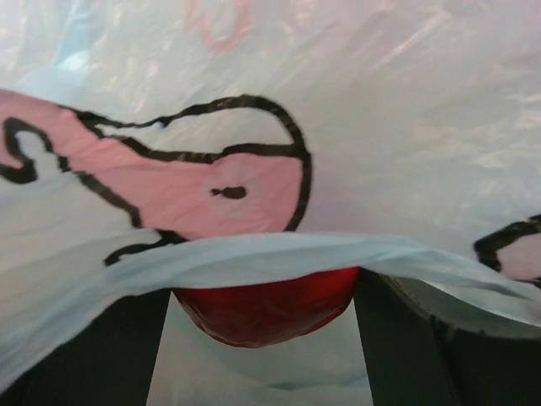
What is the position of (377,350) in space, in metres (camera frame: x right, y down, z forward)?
(0.032, 0.044, 0.107)

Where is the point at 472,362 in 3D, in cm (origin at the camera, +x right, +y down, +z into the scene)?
(3.2, 2.5, 5.6)

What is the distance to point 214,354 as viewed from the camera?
0.613 ft

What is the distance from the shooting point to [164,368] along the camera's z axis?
0.19 m

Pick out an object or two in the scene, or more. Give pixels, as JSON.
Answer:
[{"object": "glossy red apple", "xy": [267, 314]}]

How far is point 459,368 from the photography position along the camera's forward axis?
0.06 m

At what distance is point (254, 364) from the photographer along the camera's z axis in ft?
0.62

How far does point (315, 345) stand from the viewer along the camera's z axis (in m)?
0.19

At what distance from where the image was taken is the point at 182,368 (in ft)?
0.61

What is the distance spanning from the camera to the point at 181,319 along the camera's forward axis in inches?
7.21

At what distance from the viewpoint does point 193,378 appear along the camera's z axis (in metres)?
0.19
